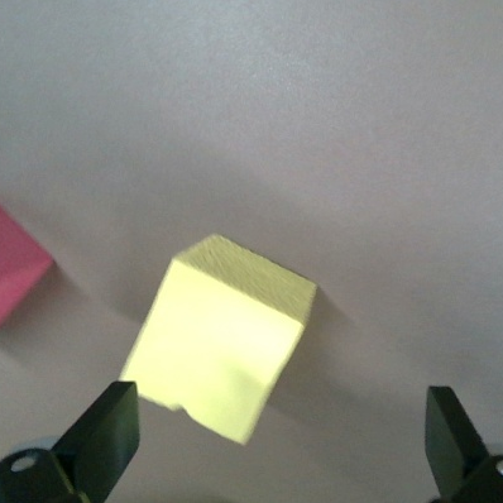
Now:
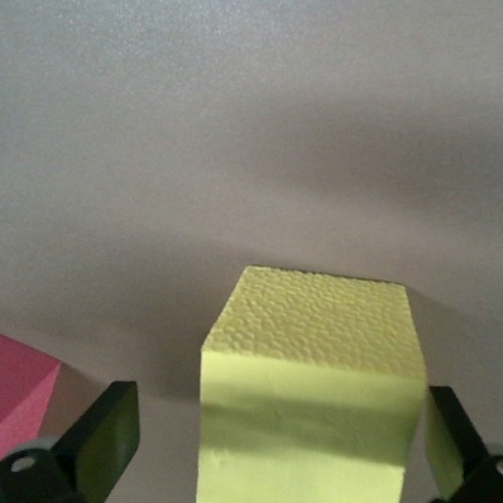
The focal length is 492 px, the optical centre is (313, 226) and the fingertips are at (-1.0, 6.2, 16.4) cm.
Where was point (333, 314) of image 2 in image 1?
[261, 277]
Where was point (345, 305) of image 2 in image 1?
[271, 277]
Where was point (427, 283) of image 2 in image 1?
[334, 288]
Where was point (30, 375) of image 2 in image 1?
[31, 257]
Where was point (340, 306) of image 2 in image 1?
[268, 276]
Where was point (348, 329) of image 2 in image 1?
[267, 287]
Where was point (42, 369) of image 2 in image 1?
[39, 257]
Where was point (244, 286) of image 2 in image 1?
[210, 242]
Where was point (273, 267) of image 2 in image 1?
[232, 240]
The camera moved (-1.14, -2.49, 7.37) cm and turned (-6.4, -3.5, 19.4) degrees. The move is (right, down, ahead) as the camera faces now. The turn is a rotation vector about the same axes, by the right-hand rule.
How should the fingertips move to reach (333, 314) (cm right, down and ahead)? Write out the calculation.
In image 1: (261, 277)
Lens distortion: small
Without the rotation = (261, 277) rotated by (6.4, 3.5, -19.4) degrees = (301, 232)
Shift in y = 232 - 314 = -82 px
Pixels from centre = 232 - 226 = 6 px
Depth = (focal length × move down - pixels from centre × move ahead) / shift = (492 × (-2.49) - 6 × 7.37) / (-82) = (-1225.08 - 44.22) / (-82) = -1269.3 / (-82) = 15.5 cm
Right of the camera = (x - centre x) × depth / focal length = (333 - 313) × 15.5 / 492 = 0.6 cm
Down from the camera = (y - centre y) × depth / focal length = (314 - 226) × 15.5 / 492 = 2.8 cm
From the fingertips = (right, down, depth) - fingertips = (0.6, 2.8, 15.5) - (-1.0, 6.2, 16.4) = (1.6, -3.4, -0.9) cm
Between the fingers? no
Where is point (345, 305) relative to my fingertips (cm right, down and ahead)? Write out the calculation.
In image 1: (271, 277)
Lens distortion: small
Without the rotation = (271, 277) rotated by (6.4, 3.5, -19.4) degrees = (311, 229)
Shift in y = 229 - 305 = -76 px
Pixels from centre = 229 - 226 = 3 px
Depth = (focal length × move down - pixels from centre × move ahead) / shift = (492 × (-2.49) - 3 × 7.37) / (-76) = (-1225.08 - 22.11) / (-76) = -1247.19 / (-76) = 16.4 cm
Right of the camera = (x - centre x) × depth / focal length = (345 - 313) × 16.4 / 492 = 1.1 cm
Down from the camera = (y - centre y) × depth / focal length = (305 - 226) × 16.4 / 492 = 2.6 cm
From the fingertips = (right, down, depth) - fingertips = (1.1, 2.6, 16.4) - (-1.0, 6.2, 16.4) = (2.1, -3.6, 0.0) cm
Between the fingers? no
